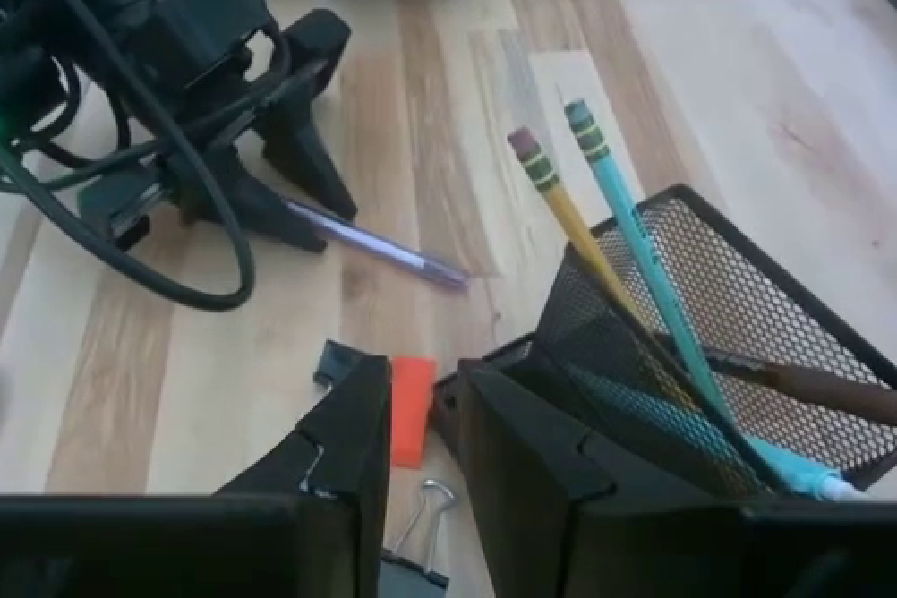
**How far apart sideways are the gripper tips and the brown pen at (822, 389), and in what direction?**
right: 0.130 m

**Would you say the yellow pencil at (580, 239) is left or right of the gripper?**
right

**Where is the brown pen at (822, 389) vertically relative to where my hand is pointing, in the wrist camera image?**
down: 0.039 m

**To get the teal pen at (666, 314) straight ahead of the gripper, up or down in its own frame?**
down

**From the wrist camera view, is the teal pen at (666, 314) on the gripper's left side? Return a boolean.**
false

